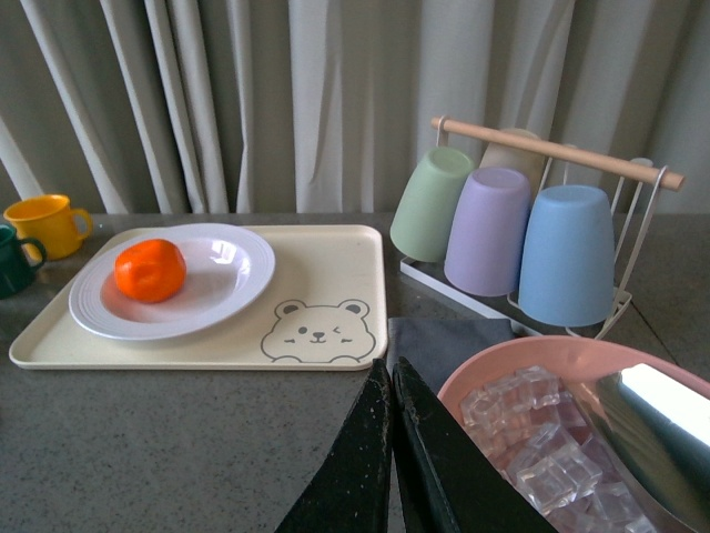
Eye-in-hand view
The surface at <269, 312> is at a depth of 487 mm.
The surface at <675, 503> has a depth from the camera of 252 mm.
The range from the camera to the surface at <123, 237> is 626 mm.
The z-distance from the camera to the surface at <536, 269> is 373 mm.
